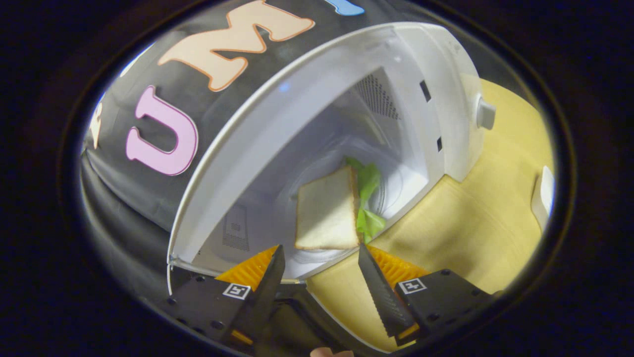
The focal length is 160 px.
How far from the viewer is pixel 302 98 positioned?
0.216 ft

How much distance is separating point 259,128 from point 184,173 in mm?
480

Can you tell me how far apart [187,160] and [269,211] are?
1.028 feet

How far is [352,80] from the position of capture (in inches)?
2.65

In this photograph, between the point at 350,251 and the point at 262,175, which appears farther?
the point at 262,175

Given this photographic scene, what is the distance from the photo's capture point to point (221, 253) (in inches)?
6.32

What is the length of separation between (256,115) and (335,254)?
8.75 inches

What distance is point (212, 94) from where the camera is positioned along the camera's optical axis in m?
0.270

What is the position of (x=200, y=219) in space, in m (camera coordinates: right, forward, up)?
(-0.081, 0.084, -0.030)

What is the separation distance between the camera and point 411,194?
188 millimetres

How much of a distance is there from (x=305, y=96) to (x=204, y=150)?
0.437 metres

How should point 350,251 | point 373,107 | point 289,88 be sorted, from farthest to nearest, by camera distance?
1. point 350,251
2. point 373,107
3. point 289,88

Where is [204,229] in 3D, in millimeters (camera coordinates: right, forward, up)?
(-86, 91, -41)

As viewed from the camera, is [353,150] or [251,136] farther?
[353,150]

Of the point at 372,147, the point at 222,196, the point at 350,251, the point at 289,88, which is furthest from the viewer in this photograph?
the point at 372,147

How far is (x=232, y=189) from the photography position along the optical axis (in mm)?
81

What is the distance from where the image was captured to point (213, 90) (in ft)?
0.866

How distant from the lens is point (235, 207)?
0.284m

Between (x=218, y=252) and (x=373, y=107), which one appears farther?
(x=218, y=252)

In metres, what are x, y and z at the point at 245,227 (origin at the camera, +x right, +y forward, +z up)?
(-0.135, 0.260, -0.096)

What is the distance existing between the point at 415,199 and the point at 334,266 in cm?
18.9

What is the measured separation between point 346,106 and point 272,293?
251 mm

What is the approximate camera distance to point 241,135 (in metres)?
0.065
